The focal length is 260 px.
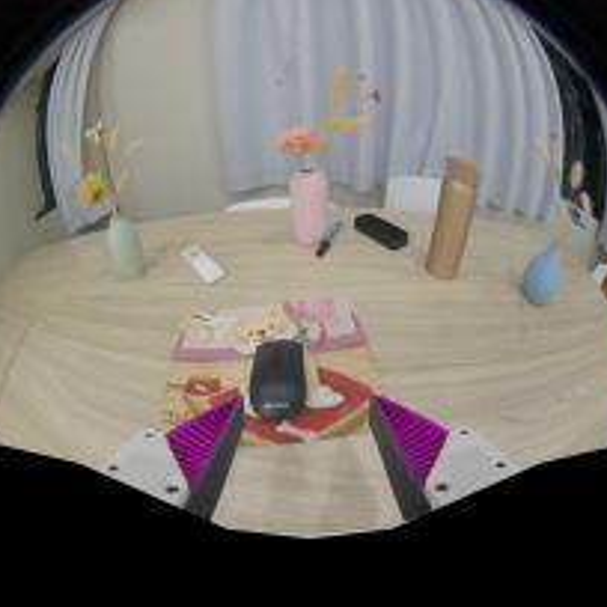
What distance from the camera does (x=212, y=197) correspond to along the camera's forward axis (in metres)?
1.073

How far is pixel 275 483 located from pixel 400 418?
0.520ft

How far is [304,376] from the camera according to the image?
0.264m

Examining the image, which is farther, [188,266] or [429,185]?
[429,185]

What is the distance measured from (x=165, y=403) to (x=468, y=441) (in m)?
0.303

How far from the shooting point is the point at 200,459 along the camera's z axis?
0.283 ft

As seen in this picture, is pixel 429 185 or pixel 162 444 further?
pixel 429 185

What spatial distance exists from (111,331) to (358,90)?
0.995 m

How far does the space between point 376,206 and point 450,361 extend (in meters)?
0.943

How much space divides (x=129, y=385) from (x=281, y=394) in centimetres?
21.9

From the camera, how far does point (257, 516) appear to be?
0.175 meters

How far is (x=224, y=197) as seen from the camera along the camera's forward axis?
107.4cm

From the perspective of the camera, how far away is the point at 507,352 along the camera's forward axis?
0.289m

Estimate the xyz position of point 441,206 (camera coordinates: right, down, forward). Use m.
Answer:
(0.217, -0.153, 0.349)

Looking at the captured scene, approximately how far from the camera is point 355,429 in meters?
0.239

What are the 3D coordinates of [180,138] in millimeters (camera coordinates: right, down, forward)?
(-544, -717, 866)

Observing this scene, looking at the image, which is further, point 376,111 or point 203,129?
point 203,129

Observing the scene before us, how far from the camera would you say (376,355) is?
1.021 feet

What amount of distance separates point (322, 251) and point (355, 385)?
27.2 centimetres

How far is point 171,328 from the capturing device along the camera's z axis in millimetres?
357

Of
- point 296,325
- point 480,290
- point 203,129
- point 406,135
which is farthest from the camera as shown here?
point 203,129

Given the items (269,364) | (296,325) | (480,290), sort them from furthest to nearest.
(480,290) → (296,325) → (269,364)

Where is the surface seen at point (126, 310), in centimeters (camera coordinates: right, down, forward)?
(-32.0, 1.4, 39.0)
